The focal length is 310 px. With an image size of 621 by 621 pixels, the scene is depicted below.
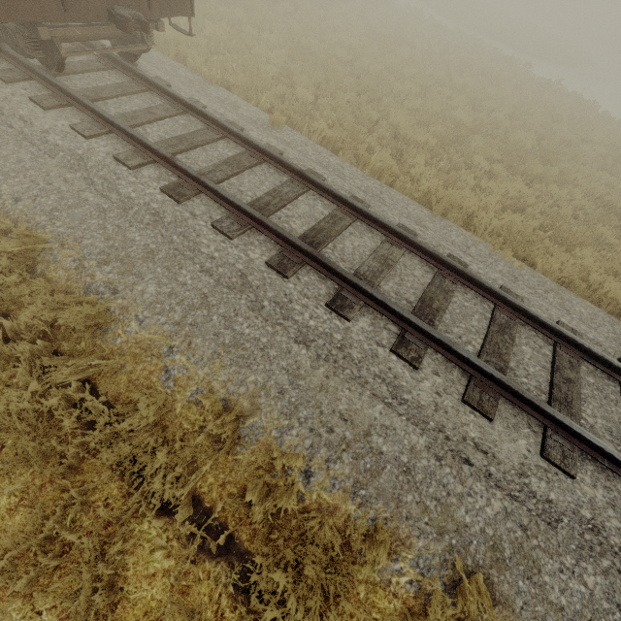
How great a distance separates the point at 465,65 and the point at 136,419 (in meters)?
20.1

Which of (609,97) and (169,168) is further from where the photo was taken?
(609,97)

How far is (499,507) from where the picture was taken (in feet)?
10.5

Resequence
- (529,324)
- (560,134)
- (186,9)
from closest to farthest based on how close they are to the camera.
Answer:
(529,324), (186,9), (560,134)

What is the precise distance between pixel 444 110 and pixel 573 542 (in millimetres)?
12074

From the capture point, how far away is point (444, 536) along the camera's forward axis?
2.94 meters

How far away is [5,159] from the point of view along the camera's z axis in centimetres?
440

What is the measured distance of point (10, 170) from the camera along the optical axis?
4.30m

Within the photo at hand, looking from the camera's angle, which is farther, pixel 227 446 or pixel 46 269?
pixel 46 269

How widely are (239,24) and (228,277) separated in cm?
1211

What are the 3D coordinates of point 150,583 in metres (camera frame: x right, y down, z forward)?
(-1.37, 2.35, 2.67)

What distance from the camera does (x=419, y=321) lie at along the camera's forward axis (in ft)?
12.9

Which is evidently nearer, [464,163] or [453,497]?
[453,497]

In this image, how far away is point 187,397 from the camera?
132 inches

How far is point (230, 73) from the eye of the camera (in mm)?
8078

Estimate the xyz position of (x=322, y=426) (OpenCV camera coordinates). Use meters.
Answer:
(0.13, 1.22, 3.25)

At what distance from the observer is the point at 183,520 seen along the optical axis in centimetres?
298

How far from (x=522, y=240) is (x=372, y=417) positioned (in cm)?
561

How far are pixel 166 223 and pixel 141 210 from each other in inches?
17.3

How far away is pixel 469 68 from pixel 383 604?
22.4 meters

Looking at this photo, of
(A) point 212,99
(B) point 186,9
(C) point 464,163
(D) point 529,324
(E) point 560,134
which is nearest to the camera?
(D) point 529,324

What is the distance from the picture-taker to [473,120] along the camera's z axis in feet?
38.1
